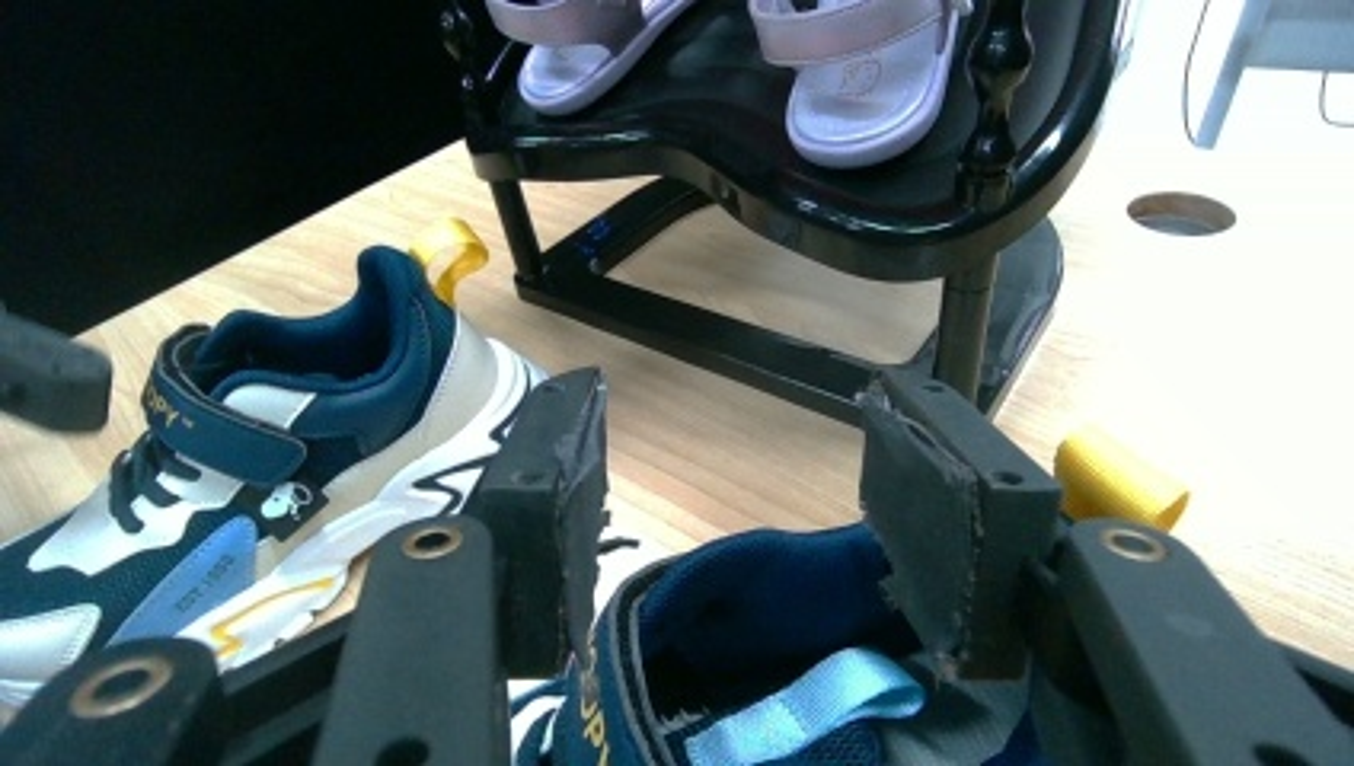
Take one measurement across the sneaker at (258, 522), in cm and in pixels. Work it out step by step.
Physical size ≈ 10.1 cm
Edge pixels: (151, 384), (325, 609)
Size in pixels = √((325 - 151)² + (609 - 384)²) = 284 px
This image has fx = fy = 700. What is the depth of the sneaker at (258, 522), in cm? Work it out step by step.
Depth = focal length · physical size / size in pixels = 700 · 10.1 / 284 = 24.9 cm
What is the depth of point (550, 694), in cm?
16.9
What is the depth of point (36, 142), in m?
0.801
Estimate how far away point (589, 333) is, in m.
0.374
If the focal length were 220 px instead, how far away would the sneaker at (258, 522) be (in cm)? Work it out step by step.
Depth = focal length · physical size / size in pixels = 220 · 10.1 / 284 = 7.8 cm
